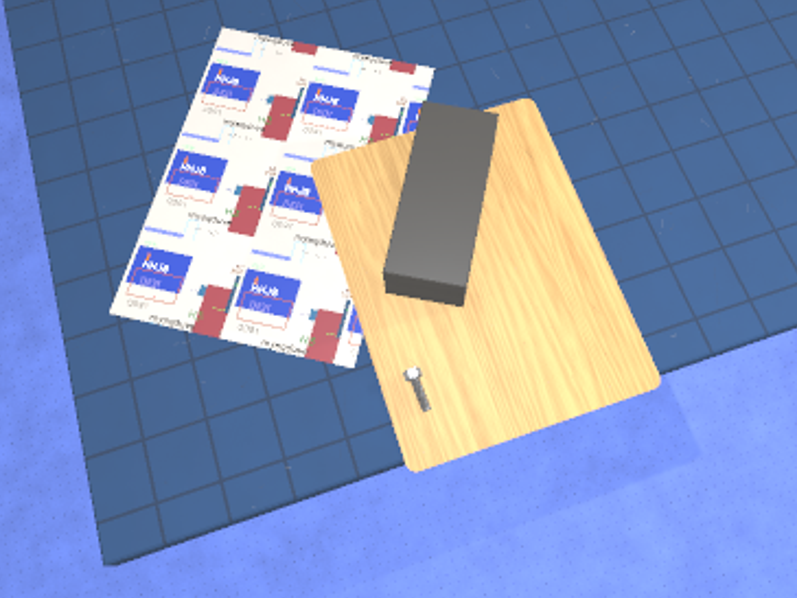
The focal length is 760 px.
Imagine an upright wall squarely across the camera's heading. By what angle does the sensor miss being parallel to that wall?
71 degrees
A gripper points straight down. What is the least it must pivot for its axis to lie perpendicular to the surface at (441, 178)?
0 degrees
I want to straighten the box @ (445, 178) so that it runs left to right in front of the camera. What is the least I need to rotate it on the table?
78 degrees
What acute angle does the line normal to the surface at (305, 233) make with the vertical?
0 degrees
